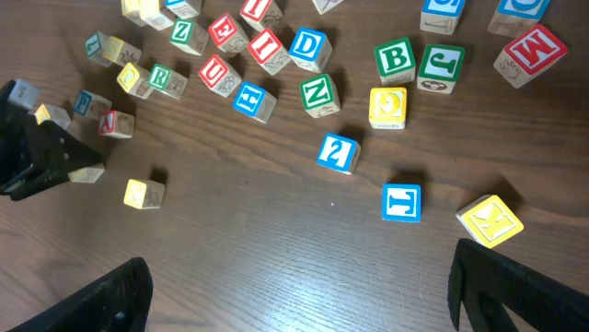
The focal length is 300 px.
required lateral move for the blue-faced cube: right
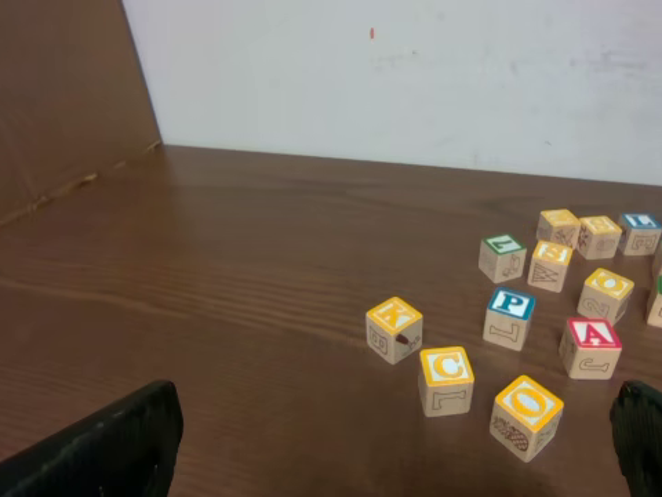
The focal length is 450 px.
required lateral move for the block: right
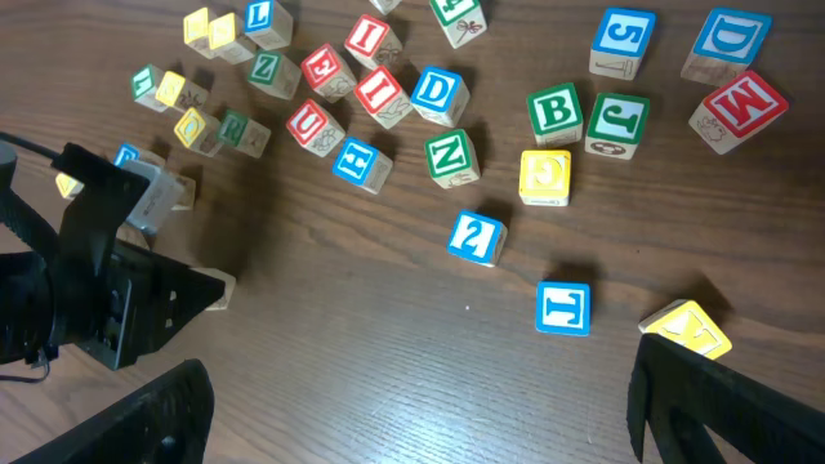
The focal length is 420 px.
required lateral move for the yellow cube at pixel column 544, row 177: right
